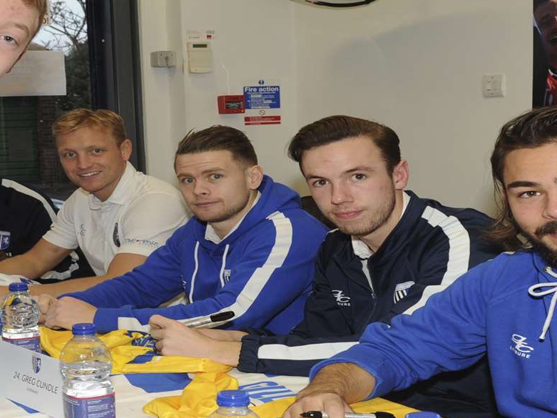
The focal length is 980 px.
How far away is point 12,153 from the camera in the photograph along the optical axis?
546 centimetres

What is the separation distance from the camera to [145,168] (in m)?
5.67

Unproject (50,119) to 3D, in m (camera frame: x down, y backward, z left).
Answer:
(-0.52, -5.59, 1.31)

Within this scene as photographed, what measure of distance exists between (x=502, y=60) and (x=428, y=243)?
267cm

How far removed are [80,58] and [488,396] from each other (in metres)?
3.97

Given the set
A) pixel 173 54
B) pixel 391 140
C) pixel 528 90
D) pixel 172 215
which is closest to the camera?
pixel 391 140

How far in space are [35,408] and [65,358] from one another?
11 cm

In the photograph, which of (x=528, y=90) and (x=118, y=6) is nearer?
(x=528, y=90)

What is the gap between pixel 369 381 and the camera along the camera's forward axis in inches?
74.4

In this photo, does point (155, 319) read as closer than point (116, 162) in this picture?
Yes

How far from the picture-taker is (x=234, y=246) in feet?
9.83

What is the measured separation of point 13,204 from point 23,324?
1867mm

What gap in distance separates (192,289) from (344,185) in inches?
34.0

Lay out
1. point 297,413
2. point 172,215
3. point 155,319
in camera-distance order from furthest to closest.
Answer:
point 172,215
point 155,319
point 297,413

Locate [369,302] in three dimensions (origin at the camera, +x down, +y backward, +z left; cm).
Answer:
(24, -254, -22)

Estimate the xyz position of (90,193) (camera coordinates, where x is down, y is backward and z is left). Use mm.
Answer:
(-65, -4044, 779)

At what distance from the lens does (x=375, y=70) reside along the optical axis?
18.2 feet

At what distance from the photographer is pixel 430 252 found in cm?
238

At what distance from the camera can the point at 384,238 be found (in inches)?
100

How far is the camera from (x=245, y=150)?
3.07 m

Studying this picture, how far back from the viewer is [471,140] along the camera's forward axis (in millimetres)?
5040

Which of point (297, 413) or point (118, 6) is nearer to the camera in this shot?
point (297, 413)

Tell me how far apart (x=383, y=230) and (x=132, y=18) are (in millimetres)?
3550
